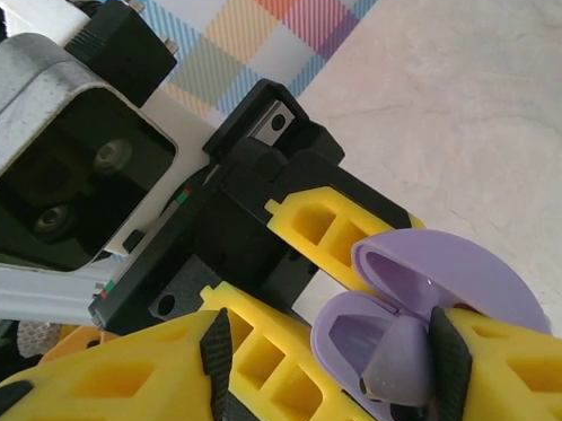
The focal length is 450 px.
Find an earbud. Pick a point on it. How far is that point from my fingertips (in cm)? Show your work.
Where the fingertips would meet: at (329, 332), depth: about 9.3 cm
Earbud: at (401, 373), depth: about 8.6 cm
Forward = object depth - fingertip depth = 8.6 - 9.3 = -0.7 cm
Right of the fingertips: about 1.4 cm
Down from the fingertips: about 0.6 cm
Straight-line distance = sqrt(forward^2 + right^2 + down^2) = sqrt((-0.7)^2 + 1.4^2 + 0.6^2) = 1.7 cm
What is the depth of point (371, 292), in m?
0.107
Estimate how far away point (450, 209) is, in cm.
45.5
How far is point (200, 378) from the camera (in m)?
0.073
